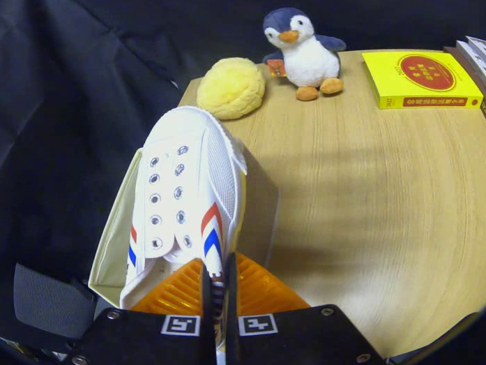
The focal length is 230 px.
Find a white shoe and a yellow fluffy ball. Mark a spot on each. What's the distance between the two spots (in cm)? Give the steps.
White shoe: pixel (191, 174), depth ≈ 15.4 cm
Yellow fluffy ball: pixel (231, 85), depth ≈ 44.9 cm
Difference across the image ≈ 19.6 cm
Depth difference = 44.9 − 15.4 = 29.5 cm
Total distance = √(difference across the image² + depth difference²) = √(19.6² + 29.5²) = 35.4 cm
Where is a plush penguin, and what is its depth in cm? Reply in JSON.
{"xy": [305, 52], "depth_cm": 38.4}
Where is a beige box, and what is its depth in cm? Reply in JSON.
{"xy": [262, 193], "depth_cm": 30.4}
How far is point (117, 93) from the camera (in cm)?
84.5
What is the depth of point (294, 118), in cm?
45.6
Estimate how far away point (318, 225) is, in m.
0.318
